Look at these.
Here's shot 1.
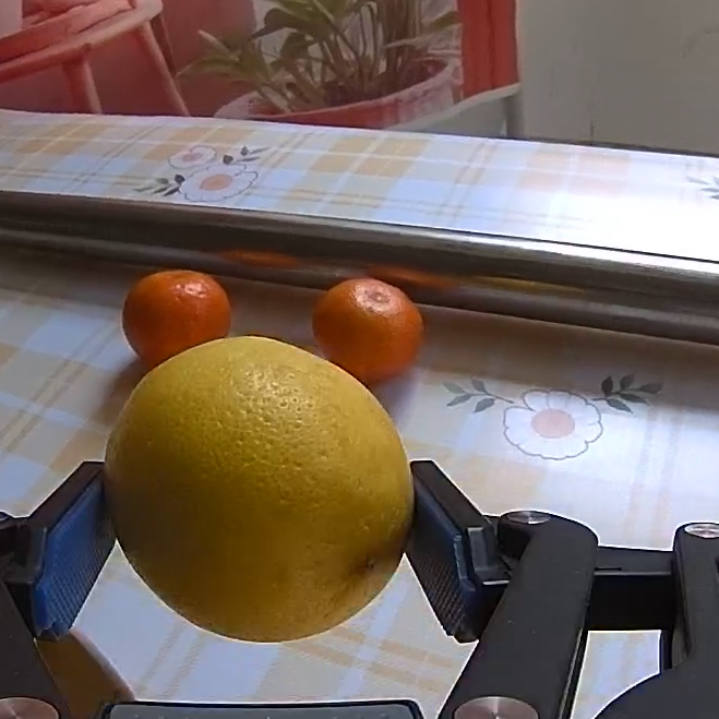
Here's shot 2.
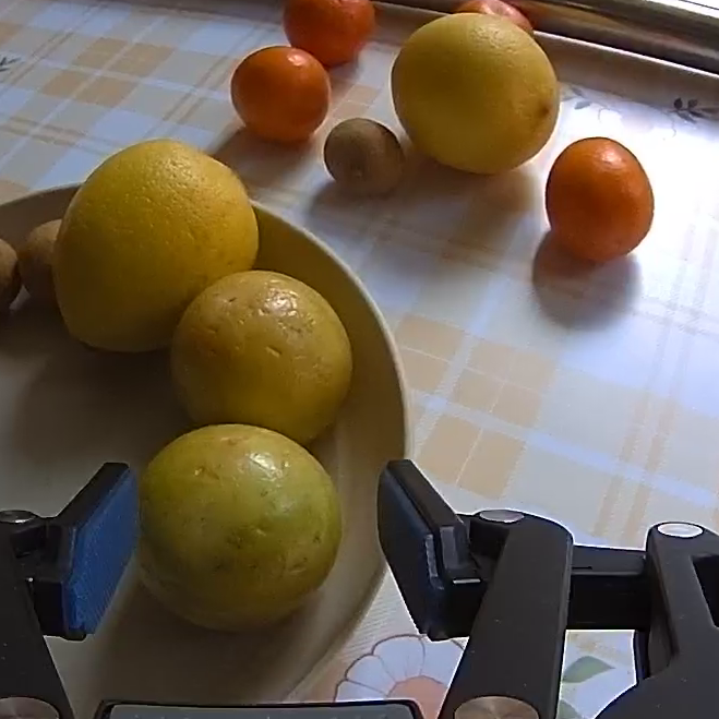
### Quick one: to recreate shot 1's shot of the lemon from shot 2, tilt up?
yes

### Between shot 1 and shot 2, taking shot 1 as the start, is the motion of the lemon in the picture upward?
yes

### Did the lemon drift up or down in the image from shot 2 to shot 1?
down

